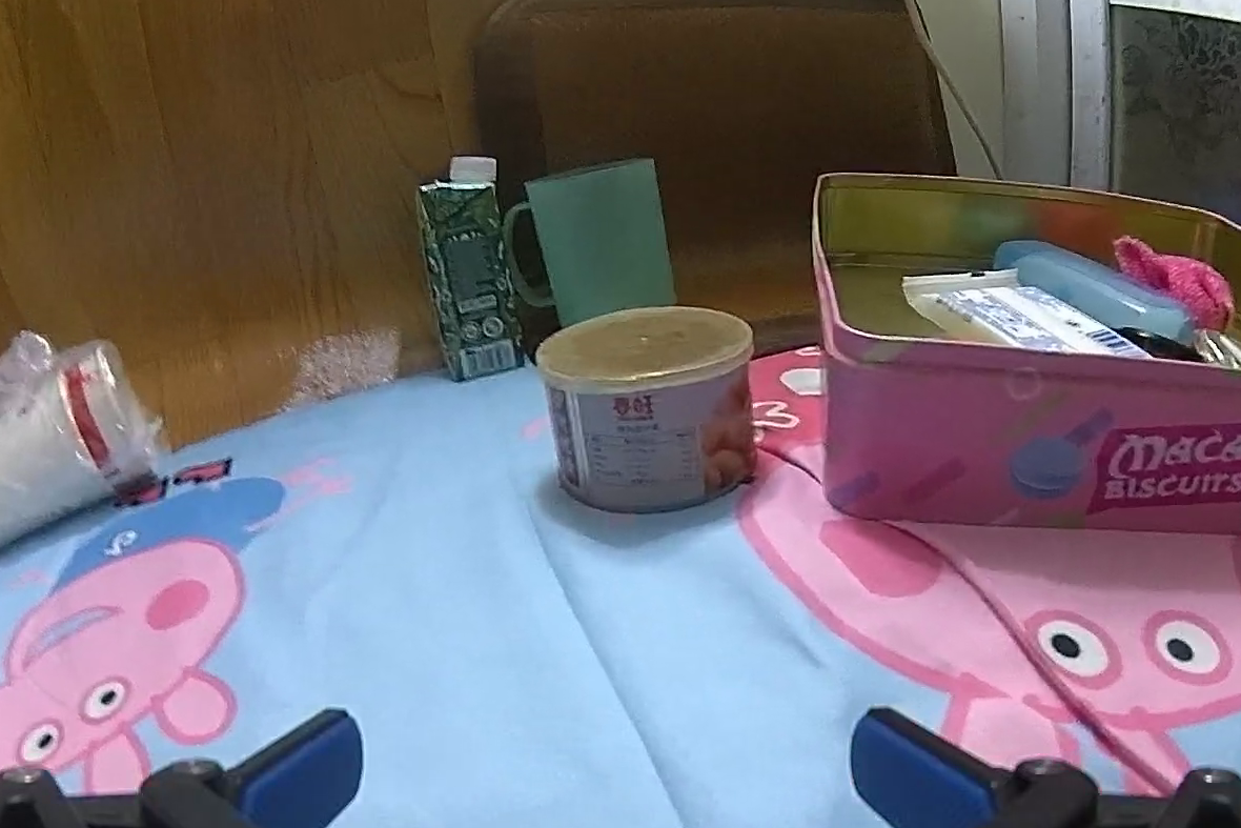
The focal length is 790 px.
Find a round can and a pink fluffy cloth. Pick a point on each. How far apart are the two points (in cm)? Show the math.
Round can: pixel (650, 410), depth ≈ 26.8 cm
Pink fluffy cloth: pixel (1175, 274), depth ≈ 34.2 cm
Gap in the image plane ≈ 31.9 cm
Depth gap = 34.2 − 26.8 = 7.4 cm
Total distance = √(gap in the image plane² + depth gap²) = √(31.9² + 7.4²) = 32.7 cm
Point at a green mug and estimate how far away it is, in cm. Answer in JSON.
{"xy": [591, 236], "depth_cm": 43.2}
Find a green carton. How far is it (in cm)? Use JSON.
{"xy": [466, 274], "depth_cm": 42.1}
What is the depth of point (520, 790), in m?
0.192
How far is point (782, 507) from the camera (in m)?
0.272
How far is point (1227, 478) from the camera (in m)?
0.220
